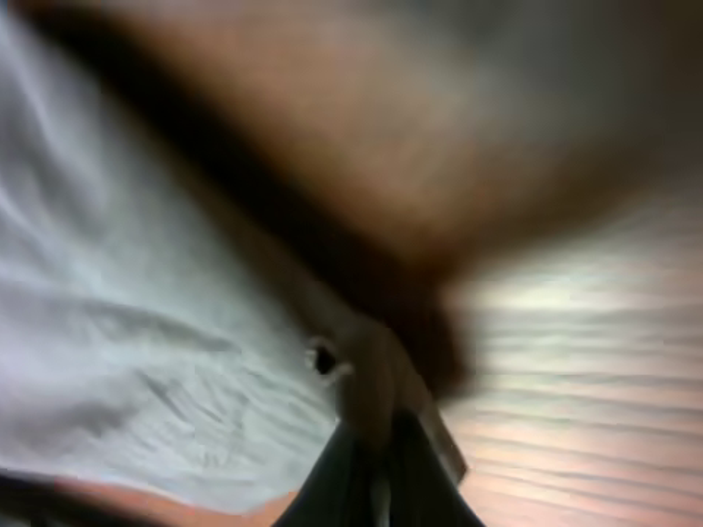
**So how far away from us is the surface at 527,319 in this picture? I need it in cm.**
10.5

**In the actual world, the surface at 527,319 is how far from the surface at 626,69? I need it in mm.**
55

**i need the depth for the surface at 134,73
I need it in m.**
0.110

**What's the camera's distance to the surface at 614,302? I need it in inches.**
3.7

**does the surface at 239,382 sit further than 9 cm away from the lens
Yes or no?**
yes

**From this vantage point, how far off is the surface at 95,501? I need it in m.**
0.298

